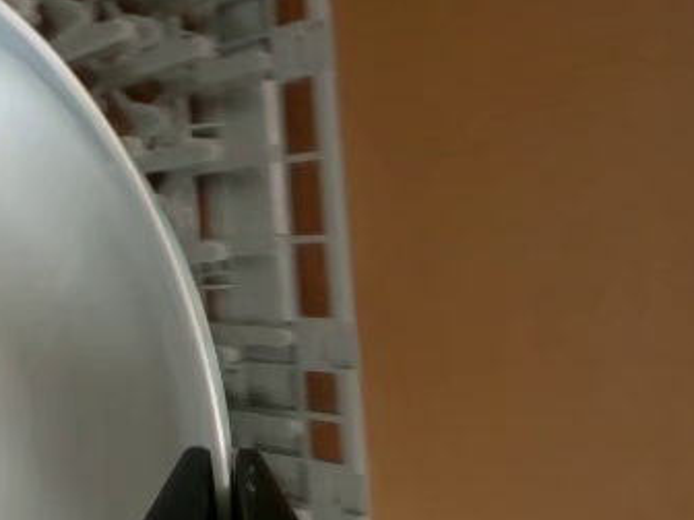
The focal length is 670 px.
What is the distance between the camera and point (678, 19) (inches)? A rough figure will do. 19
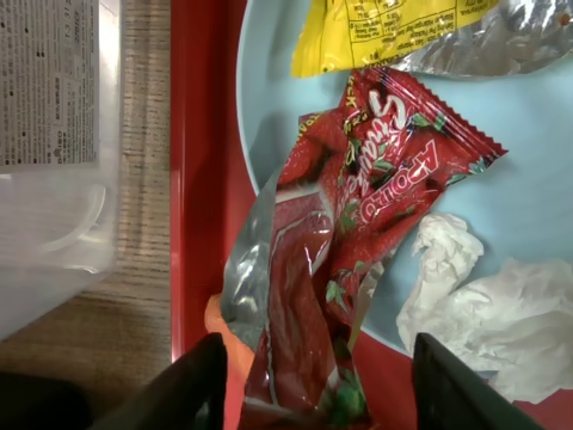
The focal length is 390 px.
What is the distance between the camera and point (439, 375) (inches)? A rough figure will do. 3
